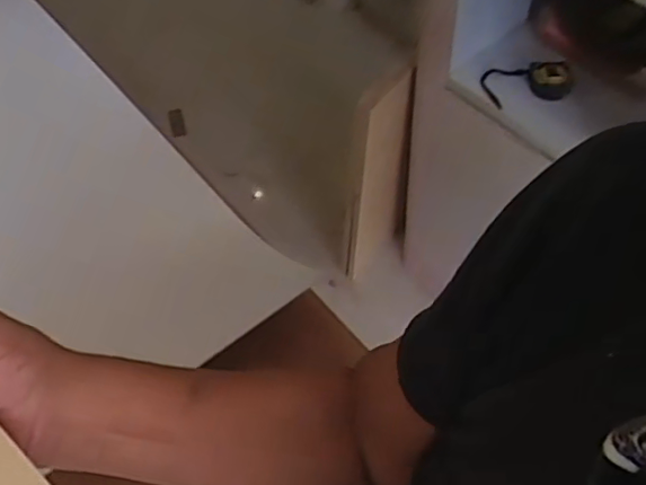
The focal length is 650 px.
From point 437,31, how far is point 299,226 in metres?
1.07

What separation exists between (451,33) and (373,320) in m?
0.73

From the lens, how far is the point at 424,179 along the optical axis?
5.242 feet

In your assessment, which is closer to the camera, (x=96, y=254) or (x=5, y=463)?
(x=5, y=463)

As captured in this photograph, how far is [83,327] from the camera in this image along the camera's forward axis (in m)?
1.13

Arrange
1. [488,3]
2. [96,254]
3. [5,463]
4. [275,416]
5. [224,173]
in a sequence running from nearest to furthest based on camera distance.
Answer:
[5,463]
[275,416]
[96,254]
[488,3]
[224,173]

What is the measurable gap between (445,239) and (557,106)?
687 mm

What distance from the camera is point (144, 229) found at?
3.347 feet

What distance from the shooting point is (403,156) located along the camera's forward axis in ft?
5.02

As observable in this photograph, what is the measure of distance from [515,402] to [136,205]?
0.81 m

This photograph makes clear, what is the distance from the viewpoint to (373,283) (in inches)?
74.82

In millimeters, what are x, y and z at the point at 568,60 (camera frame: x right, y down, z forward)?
(437, -324, 1162)

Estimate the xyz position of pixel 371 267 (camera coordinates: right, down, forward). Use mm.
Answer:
(137, 71, 1841)

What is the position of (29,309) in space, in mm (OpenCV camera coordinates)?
(-490, 112, 1092)

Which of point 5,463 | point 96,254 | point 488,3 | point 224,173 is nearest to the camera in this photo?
point 5,463

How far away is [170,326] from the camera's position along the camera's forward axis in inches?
45.51

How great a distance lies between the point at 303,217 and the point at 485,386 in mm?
1917

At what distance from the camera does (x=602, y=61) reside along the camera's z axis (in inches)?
43.66

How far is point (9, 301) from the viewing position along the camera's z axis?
42.28 inches

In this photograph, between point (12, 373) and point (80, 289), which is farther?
point (80, 289)

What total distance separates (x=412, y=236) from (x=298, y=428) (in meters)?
1.42

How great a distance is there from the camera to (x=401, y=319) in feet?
5.42

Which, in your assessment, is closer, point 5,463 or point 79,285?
point 5,463
